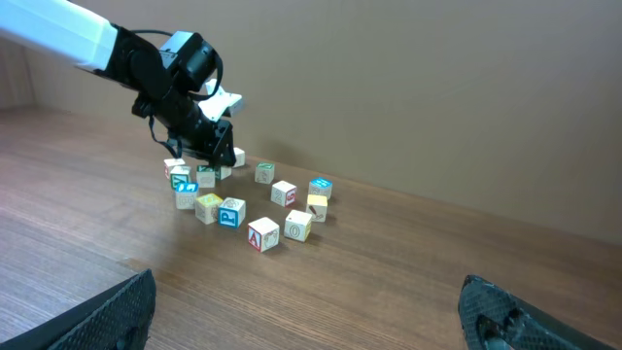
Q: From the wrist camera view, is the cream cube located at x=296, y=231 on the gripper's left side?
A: Yes
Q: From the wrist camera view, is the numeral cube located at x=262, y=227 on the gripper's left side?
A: Yes
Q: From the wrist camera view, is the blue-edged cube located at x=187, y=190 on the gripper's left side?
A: Yes
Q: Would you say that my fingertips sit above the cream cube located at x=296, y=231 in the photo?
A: No
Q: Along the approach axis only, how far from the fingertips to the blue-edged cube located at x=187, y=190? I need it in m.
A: ~0.342 m
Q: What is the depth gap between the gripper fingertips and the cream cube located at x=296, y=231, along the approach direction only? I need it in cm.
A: ~28.5 cm
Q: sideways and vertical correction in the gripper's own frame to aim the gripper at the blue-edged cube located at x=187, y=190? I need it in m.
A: 0.182 m left; 0.144 m down
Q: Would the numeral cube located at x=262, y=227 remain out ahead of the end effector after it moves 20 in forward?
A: No
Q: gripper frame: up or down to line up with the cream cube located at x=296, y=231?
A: Down
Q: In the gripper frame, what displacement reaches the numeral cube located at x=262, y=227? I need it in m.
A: 0.059 m left; 0.158 m down; 0.264 m forward
